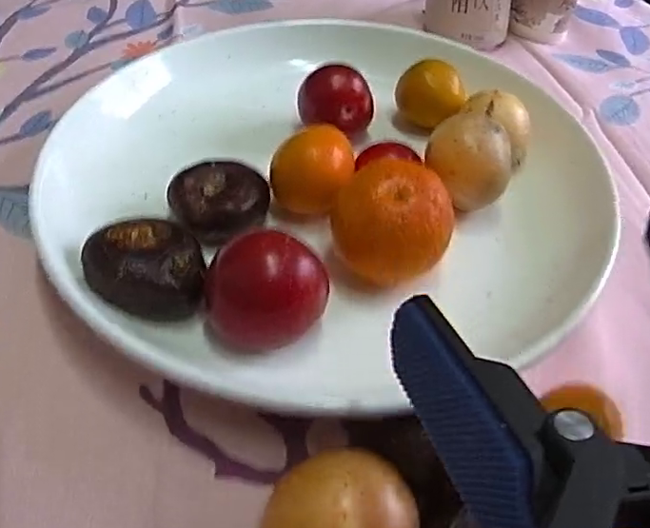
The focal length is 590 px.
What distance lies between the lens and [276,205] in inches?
10.11

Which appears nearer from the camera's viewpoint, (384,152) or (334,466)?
(334,466)

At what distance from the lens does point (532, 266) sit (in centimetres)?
24.0

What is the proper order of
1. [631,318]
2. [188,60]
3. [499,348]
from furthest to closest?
[188,60] > [631,318] > [499,348]

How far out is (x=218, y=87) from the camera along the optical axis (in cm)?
31.7

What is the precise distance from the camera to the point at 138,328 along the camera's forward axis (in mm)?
195

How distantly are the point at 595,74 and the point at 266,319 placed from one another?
31.8 cm

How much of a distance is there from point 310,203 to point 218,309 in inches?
2.77

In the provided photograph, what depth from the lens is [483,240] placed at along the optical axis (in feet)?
0.837

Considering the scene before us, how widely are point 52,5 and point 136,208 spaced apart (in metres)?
0.290

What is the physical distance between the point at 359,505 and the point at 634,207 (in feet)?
0.721

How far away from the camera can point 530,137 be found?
0.291 m

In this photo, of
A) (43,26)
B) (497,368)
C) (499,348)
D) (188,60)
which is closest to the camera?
(497,368)

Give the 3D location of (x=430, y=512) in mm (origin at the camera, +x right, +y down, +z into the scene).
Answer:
(34, 73, 160)

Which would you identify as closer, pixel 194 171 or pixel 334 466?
pixel 334 466

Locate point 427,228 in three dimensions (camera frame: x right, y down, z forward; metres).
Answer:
(0.037, -0.011, 0.208)

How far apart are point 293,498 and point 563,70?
34.0 cm

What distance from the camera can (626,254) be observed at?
0.258 m

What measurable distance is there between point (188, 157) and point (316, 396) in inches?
6.52

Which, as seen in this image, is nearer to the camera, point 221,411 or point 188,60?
point 221,411

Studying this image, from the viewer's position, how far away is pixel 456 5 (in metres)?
0.376

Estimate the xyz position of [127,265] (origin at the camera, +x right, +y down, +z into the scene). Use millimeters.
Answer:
(-68, 2, 196)

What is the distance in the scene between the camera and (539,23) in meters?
0.398
